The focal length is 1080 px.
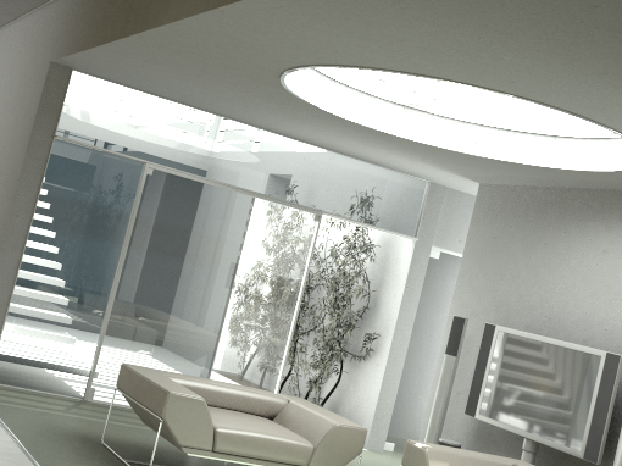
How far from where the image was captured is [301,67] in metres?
6.58

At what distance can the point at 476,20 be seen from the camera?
15.3 ft

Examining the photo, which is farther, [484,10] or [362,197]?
[362,197]

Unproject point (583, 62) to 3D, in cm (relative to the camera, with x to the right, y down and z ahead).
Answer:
(124, -78, 493)

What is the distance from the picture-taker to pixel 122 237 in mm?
9351

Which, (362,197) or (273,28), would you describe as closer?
(273,28)

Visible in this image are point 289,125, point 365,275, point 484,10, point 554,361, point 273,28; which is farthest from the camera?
point 365,275

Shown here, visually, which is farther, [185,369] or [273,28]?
[185,369]

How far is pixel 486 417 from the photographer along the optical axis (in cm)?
875

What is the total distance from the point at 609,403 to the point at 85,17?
4780mm

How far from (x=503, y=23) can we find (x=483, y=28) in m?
0.16

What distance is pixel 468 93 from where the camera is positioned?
295 inches

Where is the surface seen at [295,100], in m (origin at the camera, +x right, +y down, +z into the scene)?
(-0.11, -0.97, 7.90)

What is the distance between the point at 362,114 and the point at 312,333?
440 centimetres

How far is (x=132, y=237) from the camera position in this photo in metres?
9.35

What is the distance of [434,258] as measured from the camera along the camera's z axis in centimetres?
1102

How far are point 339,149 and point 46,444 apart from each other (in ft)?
13.6

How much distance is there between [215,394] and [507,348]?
250cm

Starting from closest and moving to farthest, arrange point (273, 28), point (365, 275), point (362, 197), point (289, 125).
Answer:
point (273, 28)
point (289, 125)
point (362, 197)
point (365, 275)

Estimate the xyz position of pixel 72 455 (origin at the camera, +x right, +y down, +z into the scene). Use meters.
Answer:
(-1.52, 1.42, 6.94)

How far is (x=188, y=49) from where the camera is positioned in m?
6.94

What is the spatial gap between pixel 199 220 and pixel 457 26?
5126 millimetres

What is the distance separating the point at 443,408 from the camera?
925 centimetres
